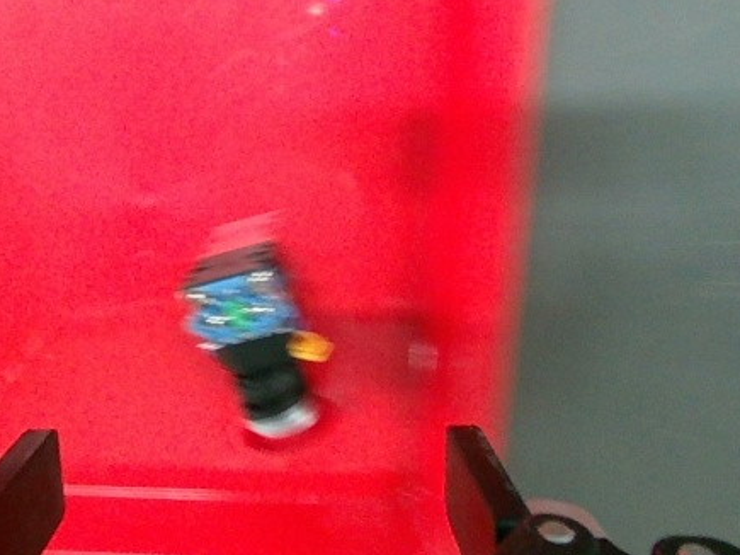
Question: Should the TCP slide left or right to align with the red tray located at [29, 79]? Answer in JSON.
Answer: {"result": "left"}

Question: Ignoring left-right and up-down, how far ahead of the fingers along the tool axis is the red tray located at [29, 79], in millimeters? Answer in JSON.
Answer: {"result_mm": 79}

